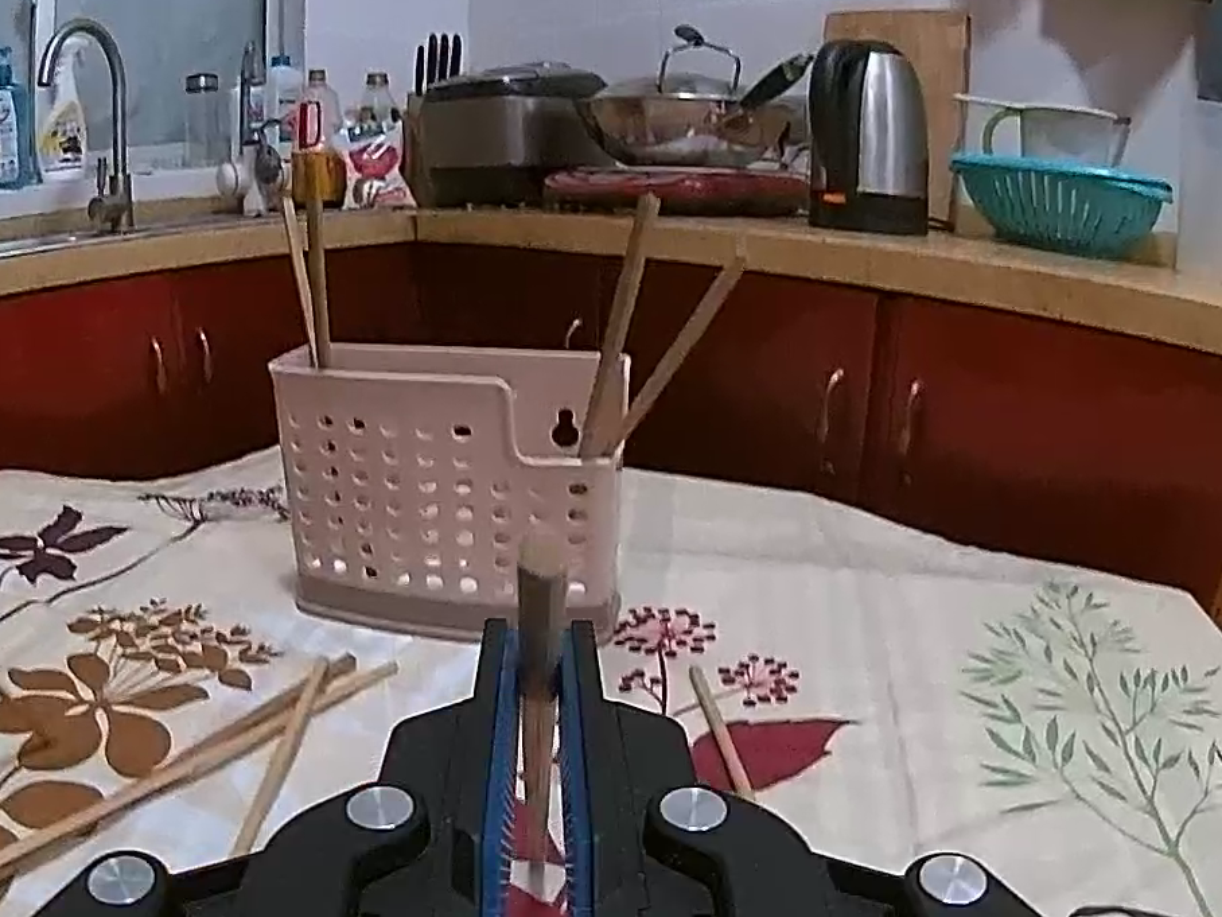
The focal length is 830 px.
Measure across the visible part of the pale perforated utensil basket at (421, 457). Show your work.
Physical span: about 16.0 cm
Opposite edges: (444, 348), (444, 636)
Span in pixels = 636 - 348 = 288 px
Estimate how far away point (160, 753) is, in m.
0.338
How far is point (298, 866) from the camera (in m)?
0.065
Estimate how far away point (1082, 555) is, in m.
0.626
